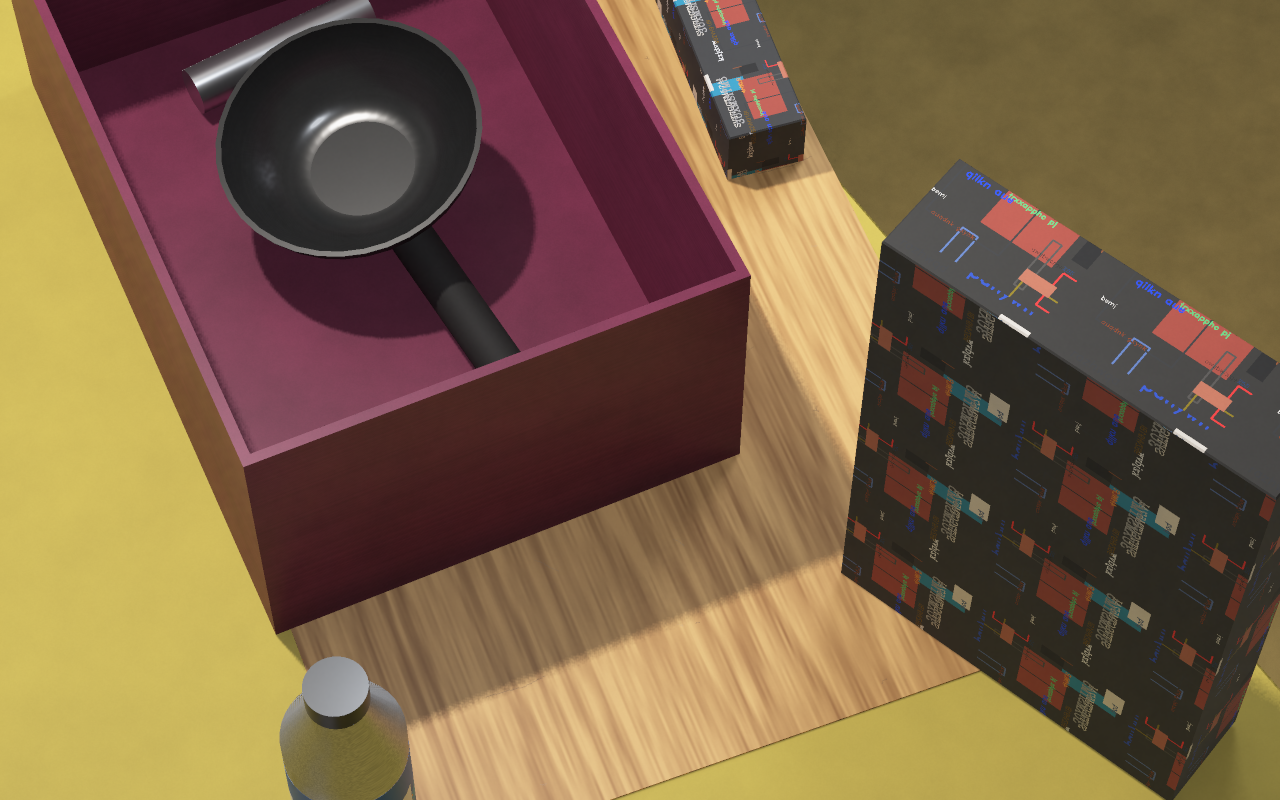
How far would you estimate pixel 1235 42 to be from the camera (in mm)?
2974

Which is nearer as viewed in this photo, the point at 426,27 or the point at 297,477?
the point at 297,477

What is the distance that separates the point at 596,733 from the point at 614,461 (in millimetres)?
139

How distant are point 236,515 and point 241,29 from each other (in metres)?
0.352

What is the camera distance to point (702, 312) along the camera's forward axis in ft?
5.204

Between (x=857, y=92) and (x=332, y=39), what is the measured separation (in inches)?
48.11

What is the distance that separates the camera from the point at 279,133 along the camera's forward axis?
178.1 cm

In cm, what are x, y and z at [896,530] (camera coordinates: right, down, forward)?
(12.6, 6.4, 161.0)

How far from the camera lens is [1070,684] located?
1.602 meters

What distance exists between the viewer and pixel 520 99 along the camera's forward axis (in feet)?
6.028

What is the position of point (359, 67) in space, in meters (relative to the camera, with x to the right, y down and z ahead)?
(-0.152, -0.181, 1.786)

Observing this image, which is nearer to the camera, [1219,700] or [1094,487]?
[1094,487]

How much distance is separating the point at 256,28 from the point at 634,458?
37.1 centimetres

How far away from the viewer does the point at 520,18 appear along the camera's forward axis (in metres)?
1.810

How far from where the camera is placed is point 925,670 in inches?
65.27

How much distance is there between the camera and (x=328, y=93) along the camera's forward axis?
1.789 metres

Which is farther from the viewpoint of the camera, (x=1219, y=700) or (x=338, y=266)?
(x=338, y=266)
